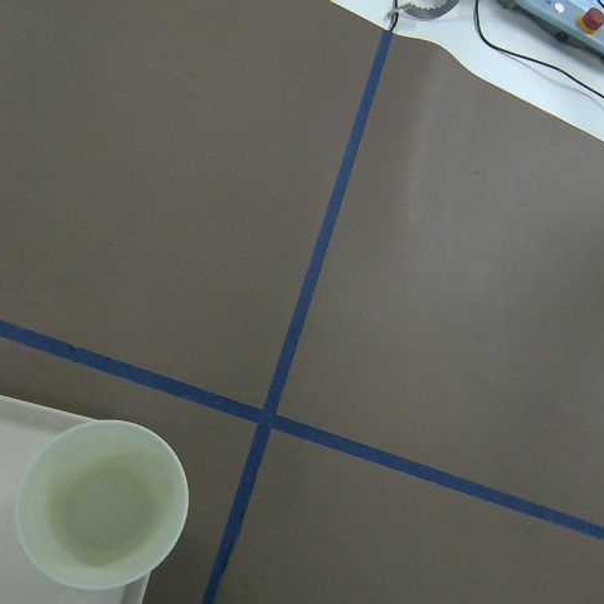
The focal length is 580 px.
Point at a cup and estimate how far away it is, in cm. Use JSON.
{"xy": [103, 493], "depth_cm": 34.6}
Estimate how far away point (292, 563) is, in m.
0.375
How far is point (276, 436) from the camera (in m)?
0.399
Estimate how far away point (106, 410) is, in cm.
36.7
